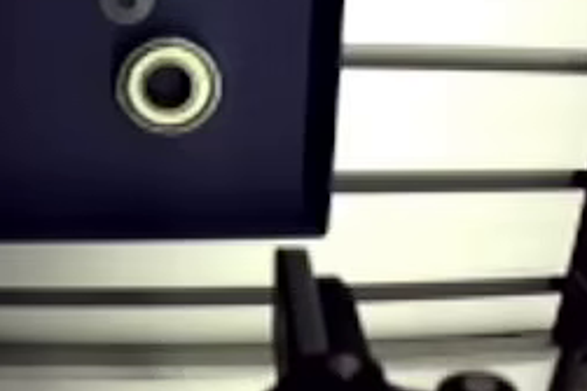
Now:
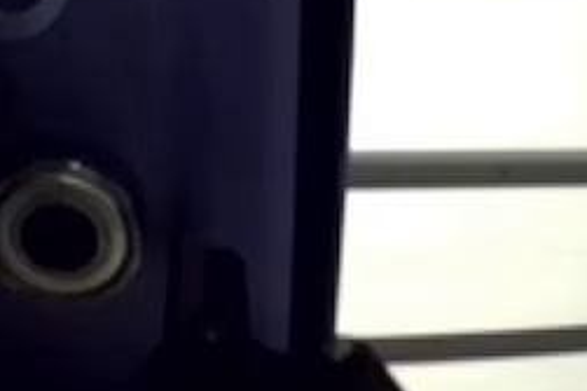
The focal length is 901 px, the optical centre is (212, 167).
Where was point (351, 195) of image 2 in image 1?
[344, 71]
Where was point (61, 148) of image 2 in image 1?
[172, 32]
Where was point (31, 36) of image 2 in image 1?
out of view
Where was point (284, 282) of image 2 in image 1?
[301, 125]
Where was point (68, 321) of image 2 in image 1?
[164, 152]
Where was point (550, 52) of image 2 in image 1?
out of view
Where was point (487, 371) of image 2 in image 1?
[432, 202]
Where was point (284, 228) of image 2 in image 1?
[302, 89]
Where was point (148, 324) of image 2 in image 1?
[215, 154]
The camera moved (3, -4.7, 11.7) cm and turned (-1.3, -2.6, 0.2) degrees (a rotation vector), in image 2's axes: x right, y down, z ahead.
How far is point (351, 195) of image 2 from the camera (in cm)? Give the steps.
Match in image 1: (344, 71)
Lens distortion: small
Corrected for the turn = (344, 71) rotated by (1.3, 2.6, -0.2) degrees = (386, 49)
Parallax in y = 49 − 195 = -146 px
Pixels from centre = 49 − 167 = -118 px
Depth = (focal length × move down − pixels from centre × move ahead) / parallax = (901 × (-4.7) − (-118) × 11.7) / (-146) = (-4234.7 − (-1380.6)) / (-146) = -2854.1 / (-146) = 19.5 cm
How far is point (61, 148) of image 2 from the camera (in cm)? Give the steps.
Match in image 1: (172, 32)
Lens distortion: small
Corrected for the turn = (172, 32) rotated by (1.3, 2.6, -0.2) degrees = (212, 11)
Parallax in x = 212 − 61 = 151 px
Pixels from centre = 212 − 212 = 0 px
Depth = (focal length × move right − pixels from centre × move ahead) / parallax = (901 × 3 − 0 × 11.7) / 151 = (2703 − 0) / 151 = 2703 / 151 = 17.9 cm
